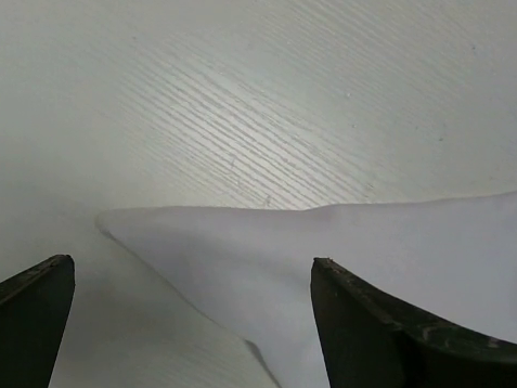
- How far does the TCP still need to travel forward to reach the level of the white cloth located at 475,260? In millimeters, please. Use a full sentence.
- To be level with the white cloth located at 475,260, the gripper must still advance 74 mm.
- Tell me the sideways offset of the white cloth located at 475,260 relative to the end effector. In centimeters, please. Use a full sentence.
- Relative to the jaws, the side-to-side position of the white cloth located at 475,260 is 18.3 cm right.
